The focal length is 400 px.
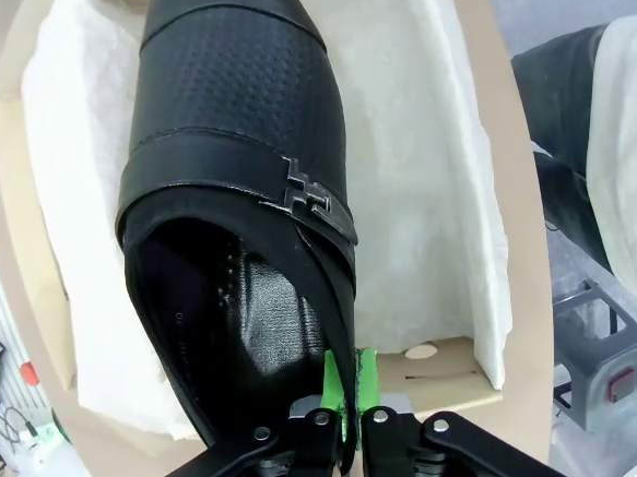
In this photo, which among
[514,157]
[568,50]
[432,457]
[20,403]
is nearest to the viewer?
[432,457]

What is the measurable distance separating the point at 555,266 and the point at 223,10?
49.25 inches

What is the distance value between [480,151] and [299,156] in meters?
0.10

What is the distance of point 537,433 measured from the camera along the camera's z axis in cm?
30.2

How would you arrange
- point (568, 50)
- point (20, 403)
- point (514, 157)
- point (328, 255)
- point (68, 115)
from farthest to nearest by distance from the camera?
point (20, 403)
point (568, 50)
point (514, 157)
point (68, 115)
point (328, 255)

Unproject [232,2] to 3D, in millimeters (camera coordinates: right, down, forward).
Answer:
(-30, -85, 124)

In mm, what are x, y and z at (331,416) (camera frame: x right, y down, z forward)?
(4, 48, 100)

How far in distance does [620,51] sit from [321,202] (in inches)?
13.75

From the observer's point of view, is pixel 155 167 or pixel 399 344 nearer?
pixel 155 167

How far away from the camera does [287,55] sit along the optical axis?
0.13 meters

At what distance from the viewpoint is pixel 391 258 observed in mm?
300

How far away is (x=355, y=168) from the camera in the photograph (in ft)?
0.96

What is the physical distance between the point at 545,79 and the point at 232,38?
0.45m

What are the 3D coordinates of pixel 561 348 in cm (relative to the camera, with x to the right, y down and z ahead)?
(68.7, 30.4, 95.2)

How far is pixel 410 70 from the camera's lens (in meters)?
0.27

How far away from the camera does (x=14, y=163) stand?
306mm

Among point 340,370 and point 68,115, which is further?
point 68,115

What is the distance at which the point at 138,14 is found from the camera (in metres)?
0.23

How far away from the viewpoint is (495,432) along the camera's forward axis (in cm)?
31.0

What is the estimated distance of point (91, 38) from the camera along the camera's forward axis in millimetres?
195

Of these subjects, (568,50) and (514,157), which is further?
(568,50)

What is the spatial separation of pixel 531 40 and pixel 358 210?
110.2cm

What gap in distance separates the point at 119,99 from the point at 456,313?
27.9 centimetres
